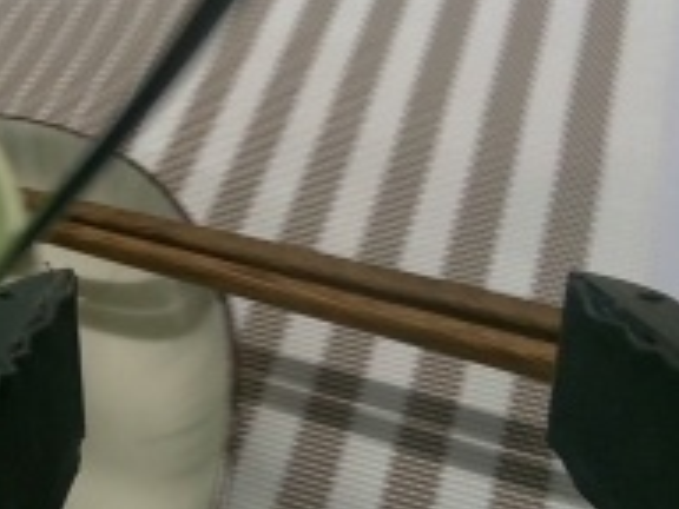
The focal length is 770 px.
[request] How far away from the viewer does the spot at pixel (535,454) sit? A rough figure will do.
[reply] 0.18 metres.
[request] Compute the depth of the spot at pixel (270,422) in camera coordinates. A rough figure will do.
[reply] 0.18 metres.
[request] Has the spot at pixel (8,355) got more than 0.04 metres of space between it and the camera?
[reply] Yep.
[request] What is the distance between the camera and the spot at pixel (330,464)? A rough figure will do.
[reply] 0.18 metres.
